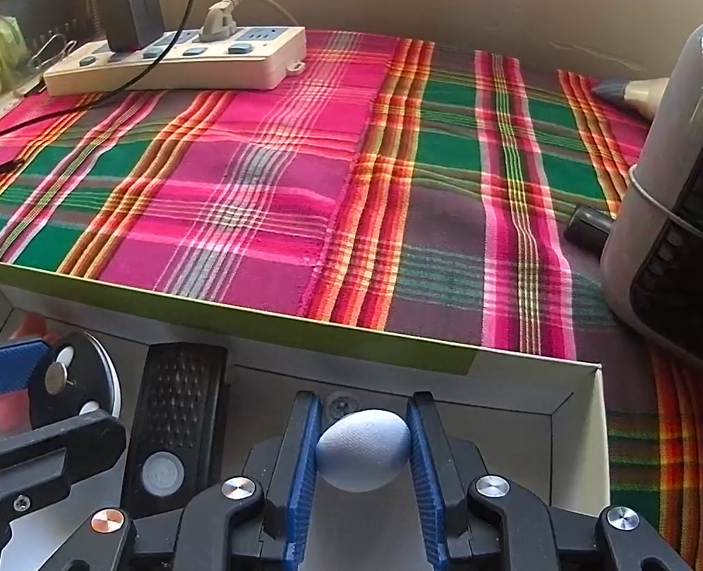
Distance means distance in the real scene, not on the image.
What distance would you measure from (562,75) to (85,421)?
0.401 meters

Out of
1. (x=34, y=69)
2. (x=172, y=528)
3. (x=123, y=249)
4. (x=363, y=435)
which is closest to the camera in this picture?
(x=172, y=528)

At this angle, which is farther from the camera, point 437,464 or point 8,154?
point 8,154

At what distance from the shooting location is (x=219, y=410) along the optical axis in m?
0.118

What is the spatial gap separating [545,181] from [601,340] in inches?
4.03

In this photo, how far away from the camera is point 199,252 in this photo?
0.181 m

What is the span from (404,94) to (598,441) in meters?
0.248

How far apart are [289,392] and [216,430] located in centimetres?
3.1

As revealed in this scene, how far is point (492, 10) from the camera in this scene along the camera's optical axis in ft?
1.157

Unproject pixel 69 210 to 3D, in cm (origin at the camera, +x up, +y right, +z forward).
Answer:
(4.2, -15.7, 20.3)

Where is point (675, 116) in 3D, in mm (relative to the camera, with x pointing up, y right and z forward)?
(54, 101, 100)

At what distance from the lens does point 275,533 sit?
7.0 centimetres

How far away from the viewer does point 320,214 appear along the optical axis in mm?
194

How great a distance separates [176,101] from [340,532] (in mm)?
288

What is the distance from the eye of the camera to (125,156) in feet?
0.762

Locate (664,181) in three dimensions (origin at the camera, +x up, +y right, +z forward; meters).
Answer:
(0.034, 0.099, 0.109)

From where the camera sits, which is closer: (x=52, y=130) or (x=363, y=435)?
(x=363, y=435)

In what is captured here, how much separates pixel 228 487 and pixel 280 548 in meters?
0.017

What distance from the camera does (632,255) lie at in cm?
13.1

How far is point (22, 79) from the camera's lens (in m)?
0.358

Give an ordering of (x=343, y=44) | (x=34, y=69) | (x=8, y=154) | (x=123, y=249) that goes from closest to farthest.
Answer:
(x=123, y=249) → (x=8, y=154) → (x=343, y=44) → (x=34, y=69)

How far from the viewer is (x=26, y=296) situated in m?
0.148

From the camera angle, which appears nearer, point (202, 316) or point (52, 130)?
point (202, 316)
